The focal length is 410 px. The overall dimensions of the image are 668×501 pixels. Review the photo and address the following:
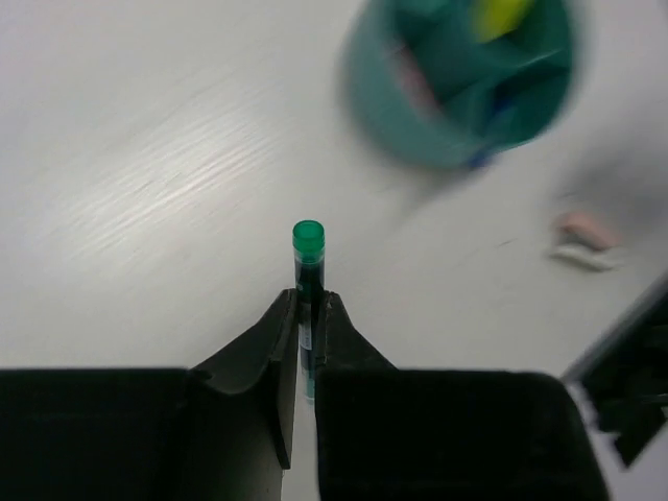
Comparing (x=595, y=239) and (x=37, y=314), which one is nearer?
(x=37, y=314)

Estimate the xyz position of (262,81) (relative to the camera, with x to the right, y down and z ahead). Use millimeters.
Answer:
(-49, -134, 317)

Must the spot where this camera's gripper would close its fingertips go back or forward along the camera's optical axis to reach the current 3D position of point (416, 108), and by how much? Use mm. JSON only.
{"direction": "forward", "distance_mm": 99}

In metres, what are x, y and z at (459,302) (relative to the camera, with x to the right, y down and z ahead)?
(0.120, 0.043, 0.366)

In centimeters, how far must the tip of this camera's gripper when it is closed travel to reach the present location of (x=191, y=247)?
18.0

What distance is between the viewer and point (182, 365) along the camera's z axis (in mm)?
299

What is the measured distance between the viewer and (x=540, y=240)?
391 mm

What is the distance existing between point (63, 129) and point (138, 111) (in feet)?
0.166

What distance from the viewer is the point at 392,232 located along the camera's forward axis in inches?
13.68

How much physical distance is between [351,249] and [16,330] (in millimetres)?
243

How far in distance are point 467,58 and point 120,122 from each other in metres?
0.235

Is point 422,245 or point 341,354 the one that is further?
point 422,245

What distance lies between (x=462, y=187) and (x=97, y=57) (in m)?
0.305

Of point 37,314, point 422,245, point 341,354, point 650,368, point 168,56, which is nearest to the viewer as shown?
point 341,354

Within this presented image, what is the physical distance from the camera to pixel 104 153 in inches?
11.23

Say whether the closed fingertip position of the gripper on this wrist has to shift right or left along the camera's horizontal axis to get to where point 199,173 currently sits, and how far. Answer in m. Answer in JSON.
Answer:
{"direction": "left", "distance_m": 0.088}

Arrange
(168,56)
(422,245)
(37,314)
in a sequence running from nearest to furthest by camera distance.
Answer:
(37,314) < (168,56) < (422,245)

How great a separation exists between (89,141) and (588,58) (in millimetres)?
464

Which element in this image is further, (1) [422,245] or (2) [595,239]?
(2) [595,239]

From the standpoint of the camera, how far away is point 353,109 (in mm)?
338

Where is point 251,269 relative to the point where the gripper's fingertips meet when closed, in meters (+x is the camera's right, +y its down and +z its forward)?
(-0.052, -0.005, 0.164)

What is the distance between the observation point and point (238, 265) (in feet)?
1.021

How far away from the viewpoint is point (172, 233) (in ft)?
0.977

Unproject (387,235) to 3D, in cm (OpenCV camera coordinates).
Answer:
(5.2, -1.6, 34.6)

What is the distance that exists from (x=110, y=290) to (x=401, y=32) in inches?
10.38

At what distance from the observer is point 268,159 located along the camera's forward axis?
0.318 m

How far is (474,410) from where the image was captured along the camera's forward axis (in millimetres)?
32
